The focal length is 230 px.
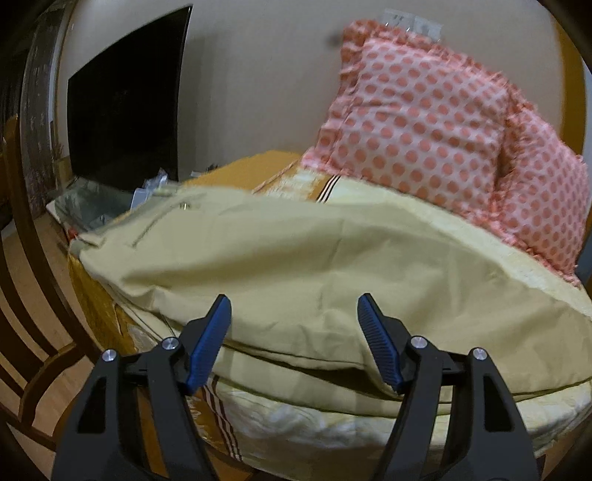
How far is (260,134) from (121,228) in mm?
590

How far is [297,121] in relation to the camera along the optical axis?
59.6 centimetres

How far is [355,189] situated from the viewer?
414 mm

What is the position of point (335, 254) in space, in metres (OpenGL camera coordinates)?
(0.033, -0.010, -0.185)

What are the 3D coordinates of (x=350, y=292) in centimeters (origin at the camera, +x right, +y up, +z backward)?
(4.2, -3.9, -16.7)

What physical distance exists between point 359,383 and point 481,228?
47.5 cm

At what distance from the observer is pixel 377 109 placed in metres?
0.415

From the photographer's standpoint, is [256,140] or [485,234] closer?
[485,234]

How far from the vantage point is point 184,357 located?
6.7 cm

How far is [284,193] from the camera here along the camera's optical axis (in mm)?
352

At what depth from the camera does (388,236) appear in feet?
0.645

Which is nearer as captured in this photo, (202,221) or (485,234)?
(202,221)

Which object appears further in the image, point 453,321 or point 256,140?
point 256,140

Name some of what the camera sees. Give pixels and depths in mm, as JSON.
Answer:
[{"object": "polka-dot pillows", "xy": [426, 122], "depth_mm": 383}, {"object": "pants", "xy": [315, 274], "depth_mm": 178}, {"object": "bed", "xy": [370, 414], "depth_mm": 101}]

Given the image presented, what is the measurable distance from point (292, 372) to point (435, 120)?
1.733 ft

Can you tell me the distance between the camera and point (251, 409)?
4.11 inches

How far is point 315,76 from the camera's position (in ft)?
1.678

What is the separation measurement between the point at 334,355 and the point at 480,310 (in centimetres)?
18.2
